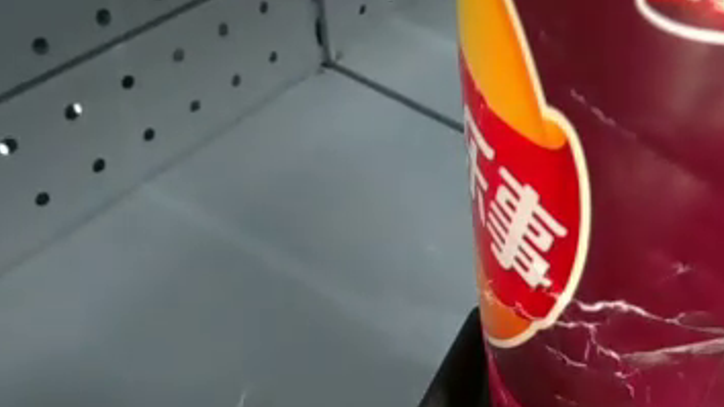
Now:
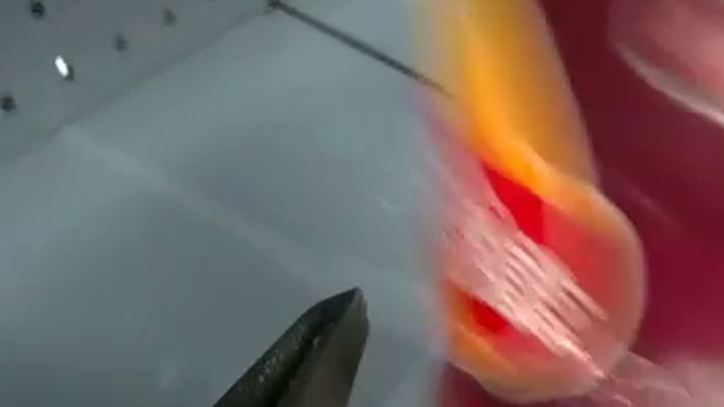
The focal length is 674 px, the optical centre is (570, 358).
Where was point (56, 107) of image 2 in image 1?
[138, 167]
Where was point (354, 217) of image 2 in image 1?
[400, 262]
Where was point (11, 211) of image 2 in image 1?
[98, 260]
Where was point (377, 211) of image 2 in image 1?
[421, 256]
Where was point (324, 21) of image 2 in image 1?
[372, 79]
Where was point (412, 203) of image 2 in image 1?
[453, 247]
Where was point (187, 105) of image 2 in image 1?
[249, 160]
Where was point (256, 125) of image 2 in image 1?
[311, 177]
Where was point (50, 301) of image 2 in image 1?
[132, 342]
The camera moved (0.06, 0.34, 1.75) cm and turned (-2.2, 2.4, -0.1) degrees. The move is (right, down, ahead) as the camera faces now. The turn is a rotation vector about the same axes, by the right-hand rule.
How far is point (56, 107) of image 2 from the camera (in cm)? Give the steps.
Same point in image 1: (138, 167)
Lens distortion: too large to triangulate
Depth by eye: about 24.6 cm
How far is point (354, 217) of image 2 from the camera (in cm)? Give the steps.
Same point in image 1: (400, 262)
Lens distortion: small
With the camera's turn undone = (400, 262) rotated by (2.2, -2.4, 0.1) degrees = (369, 234)
Parallax in y = 234 - 217 = 17 px
Pixels from centre = 234 - 358 = -124 px
Depth = (focal length * move down - pixels from centre * move ahead) / parallax = (674 * 0.34 - (-124) * 1.75) / 17 = (229.16 - (-217)) / 17 = 446.16 / 17 = 26.2 cm
